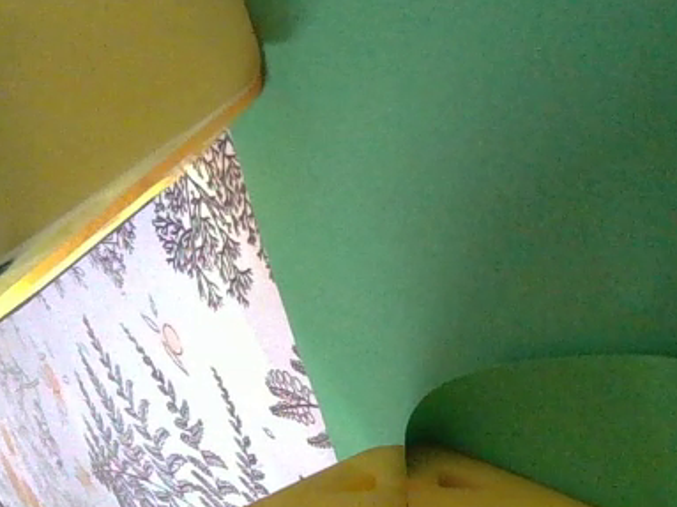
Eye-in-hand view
Which of the spot at pixel (126, 345) and the spot at pixel (333, 101) is the camera farther from?
the spot at pixel (126, 345)
Would the spot at pixel (534, 324) be more than 0.1 m from the camera in this shot?
nope
What's the spatial distance between the spot at pixel (534, 324) and the spot at pixel (126, 345)? Use m. Round it.
0.13 m
How far does the spot at pixel (214, 403) lie from the point of view of this shot? Use m. Round it.
0.15 m
What is the depth value of the spot at pixel (525, 385)? Use m. Round it.
0.07 m
Depth reading at the spot at pixel (280, 182)? Use m. Round it.
0.10 m
Range to the spot at pixel (373, 143)? Use m. Round it.
0.08 m
What is the Euclidean distance between the spot at pixel (214, 403) and the spot at pixel (373, 143)? Use m. Round it.
0.08 m
